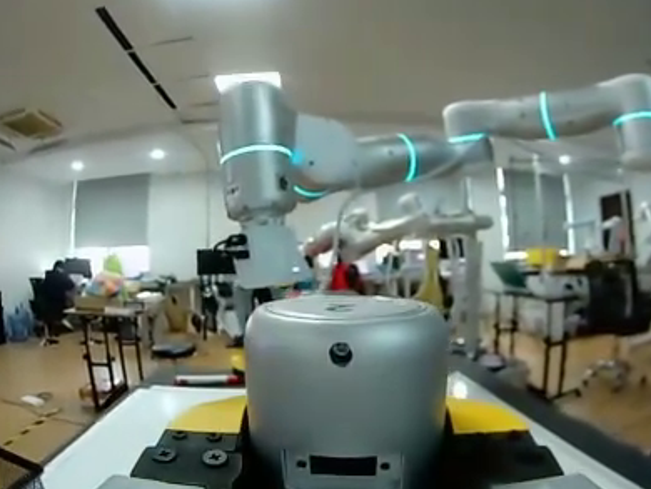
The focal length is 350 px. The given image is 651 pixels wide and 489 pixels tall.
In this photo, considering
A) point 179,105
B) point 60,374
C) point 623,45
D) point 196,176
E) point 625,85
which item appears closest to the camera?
point 625,85

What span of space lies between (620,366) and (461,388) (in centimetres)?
241.6

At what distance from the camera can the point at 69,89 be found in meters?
2.435

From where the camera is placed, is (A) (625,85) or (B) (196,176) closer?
(A) (625,85)

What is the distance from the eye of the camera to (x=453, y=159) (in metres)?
0.673

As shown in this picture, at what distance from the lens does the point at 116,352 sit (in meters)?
3.212

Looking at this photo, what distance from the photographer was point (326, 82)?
310.6 cm

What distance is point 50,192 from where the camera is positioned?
4.405 metres

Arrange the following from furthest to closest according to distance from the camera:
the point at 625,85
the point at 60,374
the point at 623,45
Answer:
1. the point at 60,374
2. the point at 623,45
3. the point at 625,85

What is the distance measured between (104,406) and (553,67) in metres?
4.484

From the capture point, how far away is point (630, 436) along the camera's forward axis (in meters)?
1.095

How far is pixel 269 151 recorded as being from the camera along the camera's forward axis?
0.431 metres

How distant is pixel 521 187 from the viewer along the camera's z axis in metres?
5.007

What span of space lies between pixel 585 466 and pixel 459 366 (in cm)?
42.4

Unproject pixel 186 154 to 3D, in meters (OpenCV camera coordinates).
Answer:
(-1.915, -1.222, 4.466)

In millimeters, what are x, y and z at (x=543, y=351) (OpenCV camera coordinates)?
(2028, 1012, 2762)

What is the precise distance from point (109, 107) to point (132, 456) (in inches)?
148.47

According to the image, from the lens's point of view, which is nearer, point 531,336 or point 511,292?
point 511,292

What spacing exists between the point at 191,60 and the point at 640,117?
2.991 m

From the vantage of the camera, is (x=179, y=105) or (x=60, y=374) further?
(x=179, y=105)

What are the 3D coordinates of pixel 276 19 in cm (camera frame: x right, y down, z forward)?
(-37.5, -157.7, 210.7)

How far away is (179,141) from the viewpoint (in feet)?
13.070

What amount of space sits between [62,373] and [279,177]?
11.607 feet
